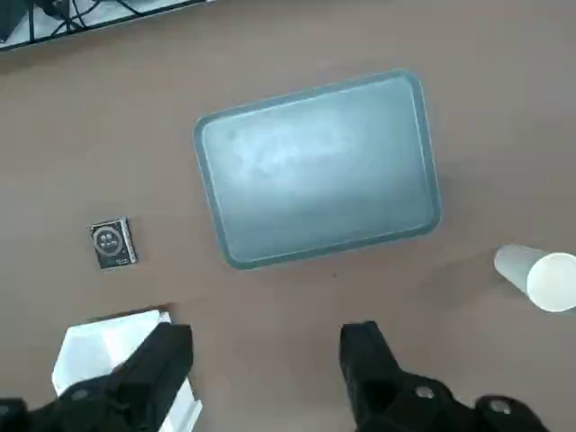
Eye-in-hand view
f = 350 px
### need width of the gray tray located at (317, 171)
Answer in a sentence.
Edge to edge, the gray tray located at (317, 171) spans 0.251 m.

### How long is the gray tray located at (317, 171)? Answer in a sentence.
At full length, the gray tray located at (317, 171) measures close to 0.353 m.

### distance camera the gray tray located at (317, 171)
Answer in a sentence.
The gray tray located at (317, 171) has a depth from the camera of 0.541 m.

